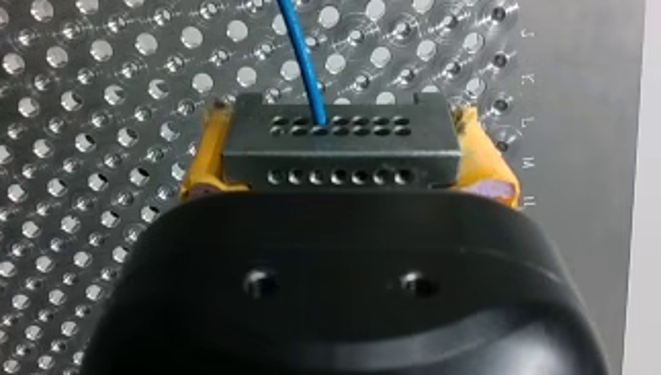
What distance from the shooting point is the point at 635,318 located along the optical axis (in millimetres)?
1178

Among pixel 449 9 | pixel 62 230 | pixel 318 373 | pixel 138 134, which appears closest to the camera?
pixel 318 373

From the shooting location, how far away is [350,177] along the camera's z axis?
0.395 ft

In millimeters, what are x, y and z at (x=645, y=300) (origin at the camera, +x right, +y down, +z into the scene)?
(587, 210, 1160)

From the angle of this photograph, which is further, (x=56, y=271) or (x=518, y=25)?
(x=56, y=271)

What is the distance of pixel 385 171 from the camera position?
4.74 inches

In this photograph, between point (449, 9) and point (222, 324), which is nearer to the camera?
point (222, 324)

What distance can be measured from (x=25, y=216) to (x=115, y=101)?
0.078 m

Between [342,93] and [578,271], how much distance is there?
0.502ft

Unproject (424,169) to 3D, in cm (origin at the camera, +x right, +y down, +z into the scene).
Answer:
(1.8, -0.4, 12.0)

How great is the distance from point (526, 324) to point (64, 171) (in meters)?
0.268

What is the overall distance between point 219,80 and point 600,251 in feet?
0.673

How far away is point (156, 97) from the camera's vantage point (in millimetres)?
276

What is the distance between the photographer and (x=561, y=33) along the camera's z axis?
266mm

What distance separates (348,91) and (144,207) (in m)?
0.115

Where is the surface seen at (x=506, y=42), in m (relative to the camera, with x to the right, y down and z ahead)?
(0.076, -0.063, 0.267)

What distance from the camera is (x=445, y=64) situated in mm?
272

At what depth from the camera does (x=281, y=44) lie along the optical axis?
266 millimetres

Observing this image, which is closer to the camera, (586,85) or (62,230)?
(586,85)

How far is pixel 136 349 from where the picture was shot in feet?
0.224

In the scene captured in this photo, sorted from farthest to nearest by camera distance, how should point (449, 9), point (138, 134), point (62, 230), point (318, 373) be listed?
point (62, 230) > point (138, 134) > point (449, 9) > point (318, 373)

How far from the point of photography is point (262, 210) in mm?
83
